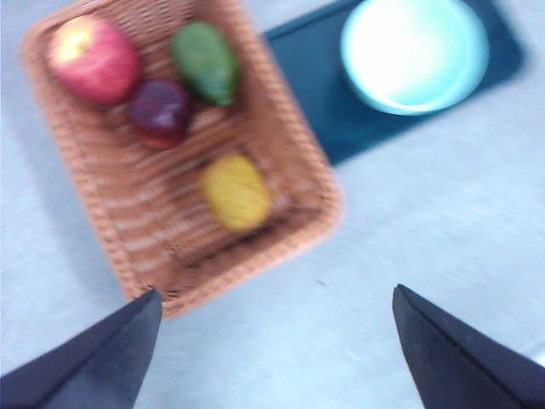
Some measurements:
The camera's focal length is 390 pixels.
Prompt: gripper aperture needed for the golden oval fruit at column 235, row 192 (millimeters)?
Response: I'd estimate 55 mm.

Prompt: Kindly provide the distance between the purple fruit at column 157, row 111 and the golden oval fruit at column 235, row 192. (Unit: millimeters)
Response: Estimated: 98 mm.

Prompt: Depth reading at the golden oval fruit at column 235, row 192 (millimeters)?
Response: Roughly 335 mm from the viewpoint.

Prompt: the depth at the purple fruit at column 157, row 111 (millimeters)?
Response: Depth: 336 mm.

